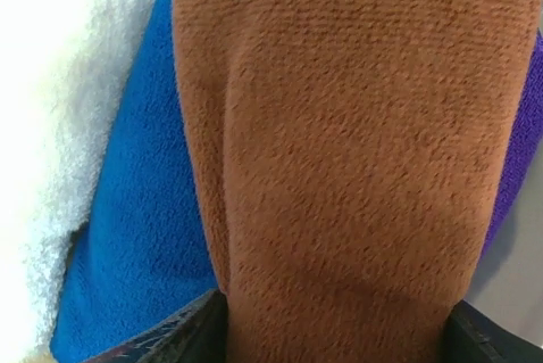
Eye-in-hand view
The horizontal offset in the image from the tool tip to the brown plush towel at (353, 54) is 0.006 metres right.
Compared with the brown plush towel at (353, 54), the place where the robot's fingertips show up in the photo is lower.
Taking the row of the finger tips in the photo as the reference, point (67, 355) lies below it.
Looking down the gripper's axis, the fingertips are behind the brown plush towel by 0.009 metres.
